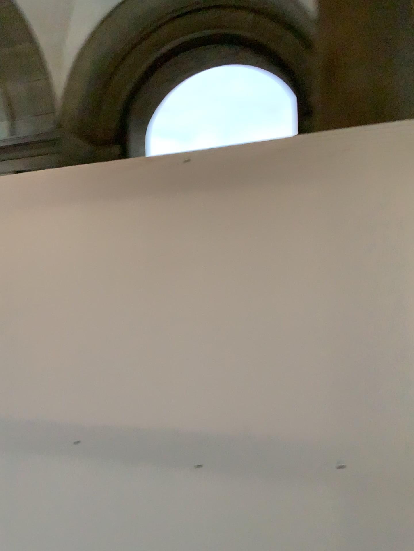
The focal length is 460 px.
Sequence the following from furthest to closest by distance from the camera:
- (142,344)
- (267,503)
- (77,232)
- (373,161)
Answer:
1. (77,232)
2. (142,344)
3. (267,503)
4. (373,161)

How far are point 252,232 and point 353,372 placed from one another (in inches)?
21.5

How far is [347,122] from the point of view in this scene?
1.62m

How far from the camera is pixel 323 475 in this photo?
1.43 meters

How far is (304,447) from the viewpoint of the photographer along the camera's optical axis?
1453mm

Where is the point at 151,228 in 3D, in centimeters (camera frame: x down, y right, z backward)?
(-15, -20, -166)

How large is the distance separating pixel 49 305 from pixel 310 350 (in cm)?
102

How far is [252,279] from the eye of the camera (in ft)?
5.01

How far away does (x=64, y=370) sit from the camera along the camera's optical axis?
5.84ft

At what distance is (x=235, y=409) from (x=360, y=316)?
0.51 m

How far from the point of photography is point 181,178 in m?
1.63

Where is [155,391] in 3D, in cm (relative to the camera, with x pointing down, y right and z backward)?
(44, -18, -164)

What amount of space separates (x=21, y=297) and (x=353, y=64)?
1.53m

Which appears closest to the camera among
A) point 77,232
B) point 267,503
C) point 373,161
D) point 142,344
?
point 373,161

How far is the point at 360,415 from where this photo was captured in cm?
140

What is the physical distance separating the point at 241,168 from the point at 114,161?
1.66ft

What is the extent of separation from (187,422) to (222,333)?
0.34m

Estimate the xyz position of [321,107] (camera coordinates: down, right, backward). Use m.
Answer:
(-0.62, 0.44, -1.75)

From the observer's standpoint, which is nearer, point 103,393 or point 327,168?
point 327,168

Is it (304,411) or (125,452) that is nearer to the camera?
(304,411)

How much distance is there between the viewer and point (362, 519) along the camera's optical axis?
1.39 metres

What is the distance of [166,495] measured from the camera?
162cm

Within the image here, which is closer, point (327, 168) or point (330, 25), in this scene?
point (327, 168)
